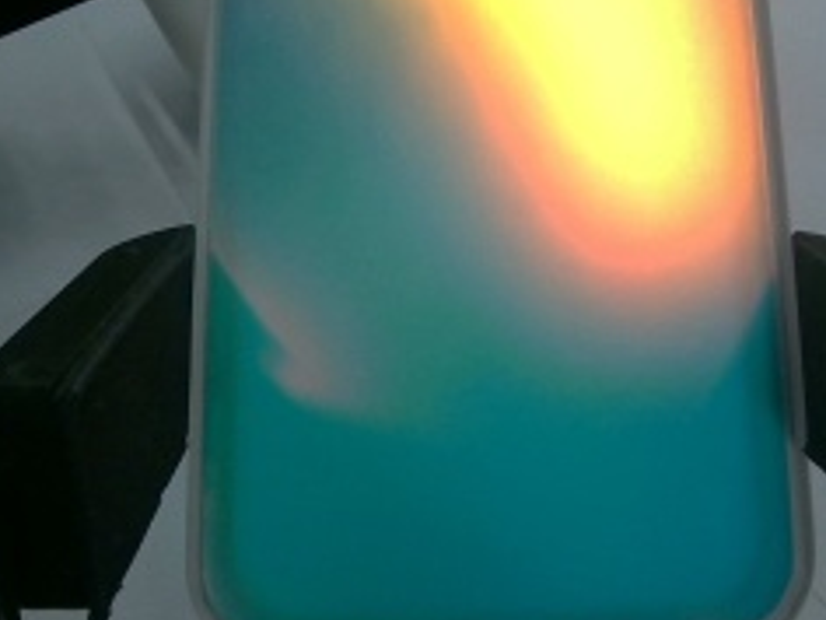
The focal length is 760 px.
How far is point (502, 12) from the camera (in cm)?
8.8
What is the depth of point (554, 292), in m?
0.081
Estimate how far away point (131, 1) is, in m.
0.502
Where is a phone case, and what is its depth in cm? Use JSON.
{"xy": [498, 474], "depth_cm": 7.9}
